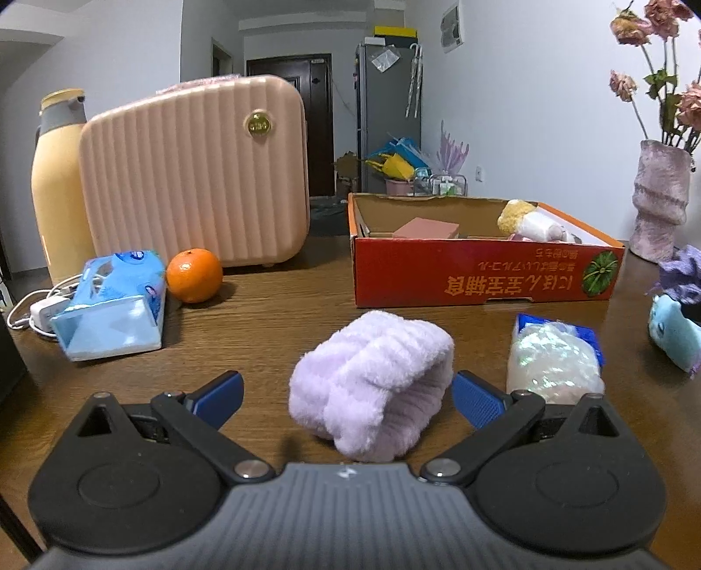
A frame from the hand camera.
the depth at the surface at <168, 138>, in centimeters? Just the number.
30.0
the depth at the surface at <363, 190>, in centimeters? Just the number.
289.3
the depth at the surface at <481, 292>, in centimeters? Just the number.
30.4
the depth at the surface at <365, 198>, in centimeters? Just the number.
47.9
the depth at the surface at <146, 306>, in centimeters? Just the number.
23.4
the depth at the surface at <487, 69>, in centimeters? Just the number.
134.2
